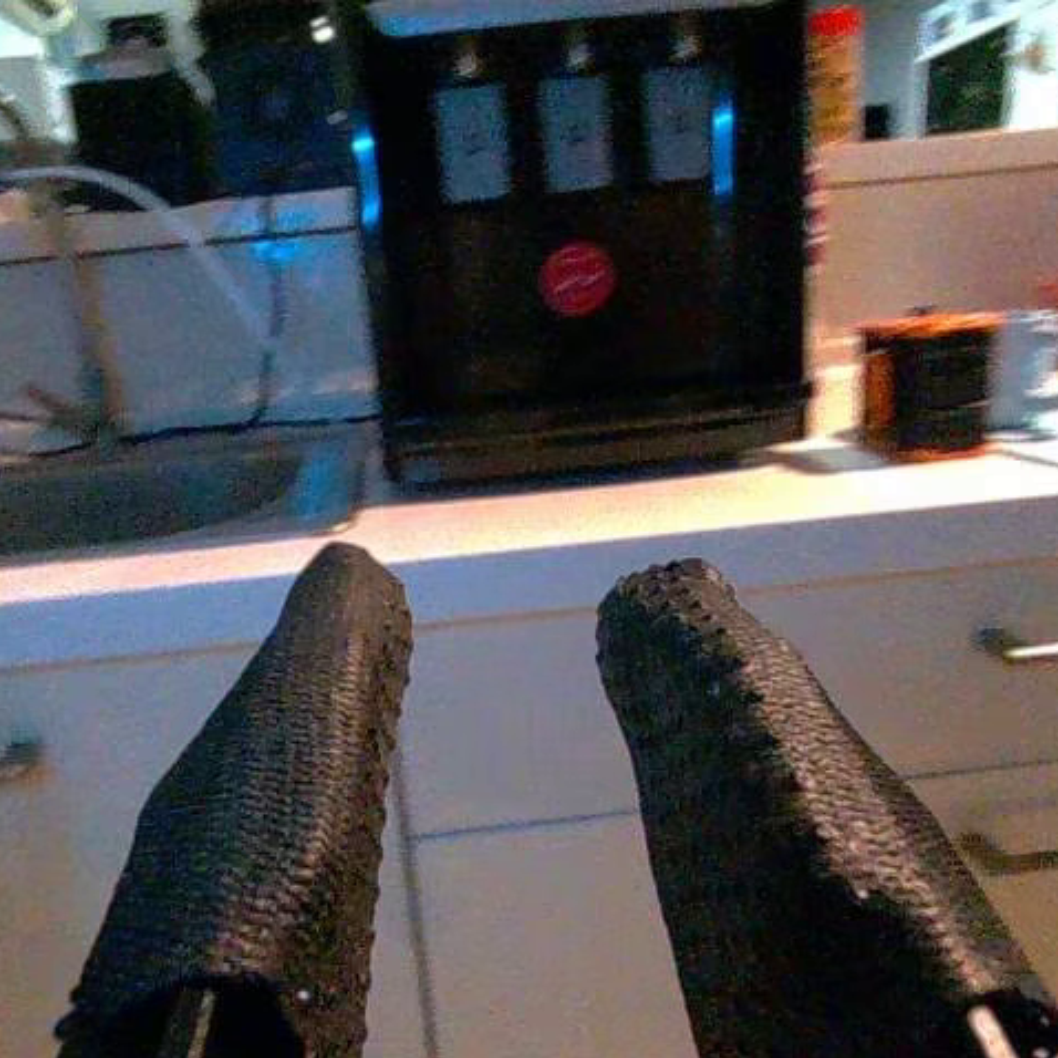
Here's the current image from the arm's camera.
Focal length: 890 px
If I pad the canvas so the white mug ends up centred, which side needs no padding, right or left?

Left

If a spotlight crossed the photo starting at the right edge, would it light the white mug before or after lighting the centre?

Before

